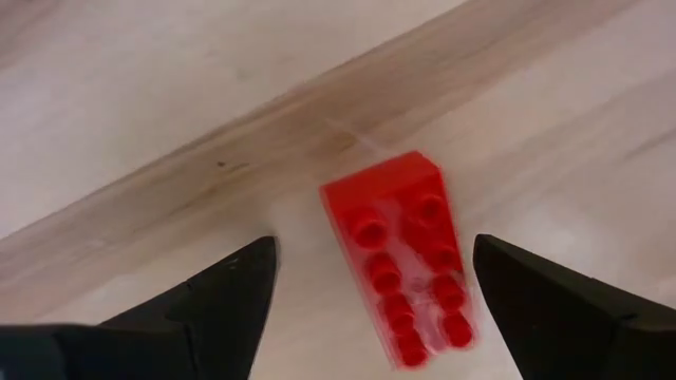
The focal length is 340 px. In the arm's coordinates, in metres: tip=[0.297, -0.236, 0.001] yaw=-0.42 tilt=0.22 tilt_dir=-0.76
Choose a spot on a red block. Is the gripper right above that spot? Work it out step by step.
Red block: pixel (401, 253)
Spot straight below the gripper: (372, 253)
Error right in the image ≈ 0.004 m
Error up in the image ≈ 0.007 m
Image right, in the arm's axes = (cos(yaw), sin(yaw)) = (cos(-0.42), sin(-0.42)) = (0.913, -0.408)
Image up, in the arm's axes = (-sin(yaw), cos(yaw)) = (0.408, 0.913)
Move = error right · image right + error up · image up = 0.004 · (0.913, -0.408) + 0.007 · (0.408, 0.913) = (0.007, 0.005) m
Goal = tip + move = (0.297, -0.236) + (0.007, 0.005) = (0.304, -0.231) m
Distance to move = √(0.007² + 0.005²) = 0.009 m
Lined up (within 0.02 m)? 0.009 < 0.02, so yes
